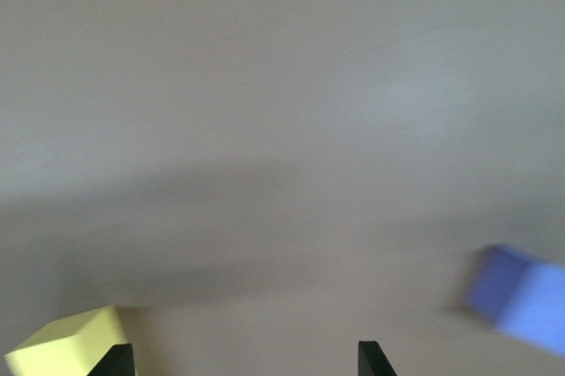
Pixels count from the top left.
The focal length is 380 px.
Aiming the tool tip at the yellow blocks at 73,365 without moving forward requires 15 cm left and 8 cm down.
Ignoring sideways offset, the yellow blocks at 73,365 are ahead of the fingertips along the gripper's axis by 14 cm.
The loose purple block at 530,296 lies roughly 23 cm from the fingertips.
